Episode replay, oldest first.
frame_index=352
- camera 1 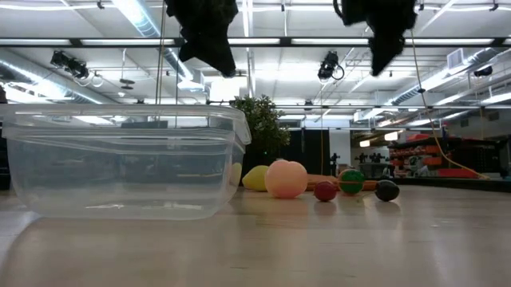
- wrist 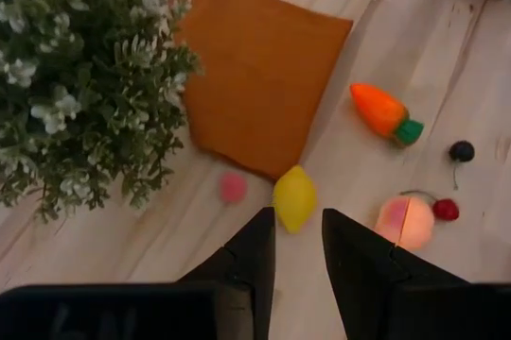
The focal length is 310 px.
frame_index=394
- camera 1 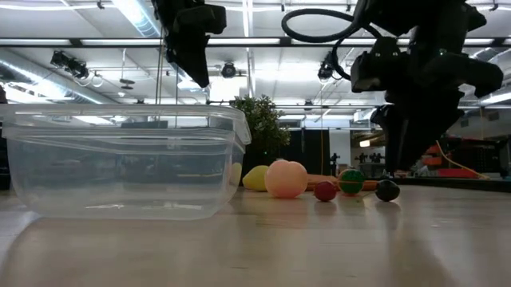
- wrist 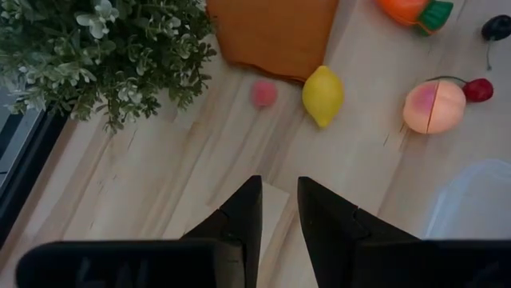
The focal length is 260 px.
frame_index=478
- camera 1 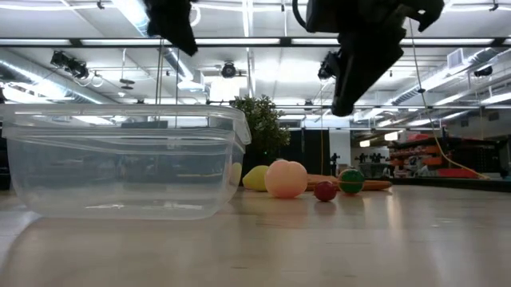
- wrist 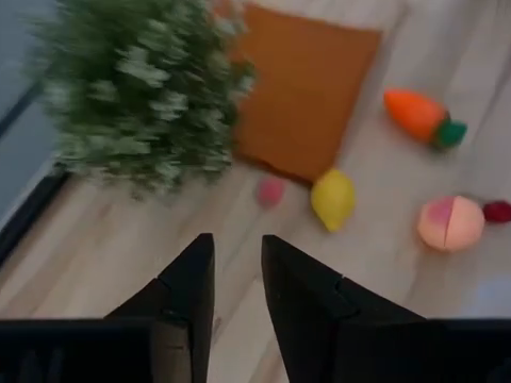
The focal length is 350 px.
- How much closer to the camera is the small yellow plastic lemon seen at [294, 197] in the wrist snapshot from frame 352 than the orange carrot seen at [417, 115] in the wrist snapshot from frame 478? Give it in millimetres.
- 85mm.
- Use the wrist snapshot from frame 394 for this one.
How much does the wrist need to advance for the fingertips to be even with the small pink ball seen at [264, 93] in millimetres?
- 193mm.
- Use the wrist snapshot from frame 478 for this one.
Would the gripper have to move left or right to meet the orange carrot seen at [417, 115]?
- Right.
